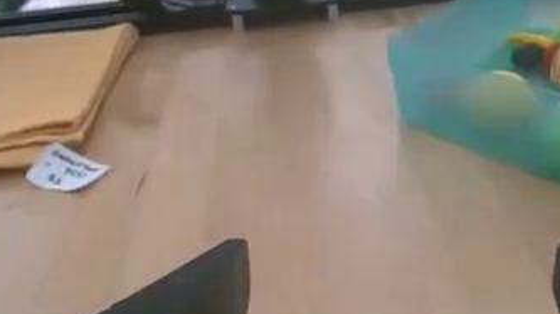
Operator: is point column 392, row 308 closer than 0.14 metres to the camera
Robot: Nope.
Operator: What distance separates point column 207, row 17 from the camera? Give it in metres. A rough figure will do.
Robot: Approx. 0.64 metres.
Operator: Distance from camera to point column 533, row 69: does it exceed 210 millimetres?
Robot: Yep.
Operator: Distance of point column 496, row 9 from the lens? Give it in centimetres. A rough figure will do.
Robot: Approx. 49 centimetres.
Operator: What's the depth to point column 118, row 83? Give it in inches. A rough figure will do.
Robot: Approx. 22 inches.
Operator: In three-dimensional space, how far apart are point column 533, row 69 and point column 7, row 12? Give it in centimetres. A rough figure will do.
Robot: Approx. 58 centimetres.
